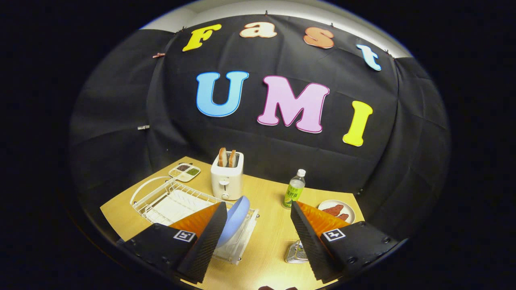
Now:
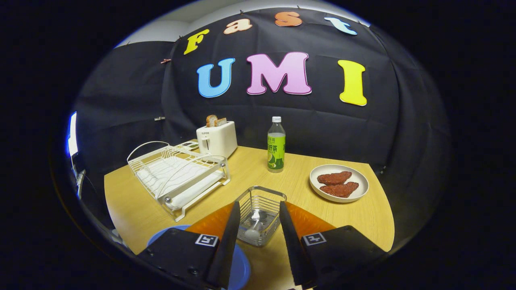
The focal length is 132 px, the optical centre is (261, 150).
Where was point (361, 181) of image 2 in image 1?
[350, 212]
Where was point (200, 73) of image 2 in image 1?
[201, 82]
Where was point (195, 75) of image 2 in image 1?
[194, 83]
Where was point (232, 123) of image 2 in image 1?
[242, 156]
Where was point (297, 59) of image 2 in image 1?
[317, 93]
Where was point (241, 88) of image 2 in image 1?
[249, 111]
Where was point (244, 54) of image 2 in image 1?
[260, 71]
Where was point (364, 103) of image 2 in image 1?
[360, 144]
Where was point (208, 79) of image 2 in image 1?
[210, 92]
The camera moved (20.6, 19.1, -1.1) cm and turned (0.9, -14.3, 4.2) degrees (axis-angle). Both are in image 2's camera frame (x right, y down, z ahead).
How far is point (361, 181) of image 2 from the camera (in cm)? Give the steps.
Match in image 1: (350, 212)
Lens distortion: too large to triangulate
Depth ≈ 32.4 cm
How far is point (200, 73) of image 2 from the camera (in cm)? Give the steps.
Match in image 1: (201, 82)
Lens distortion: too large to triangulate
Depth ≈ 69.6 cm
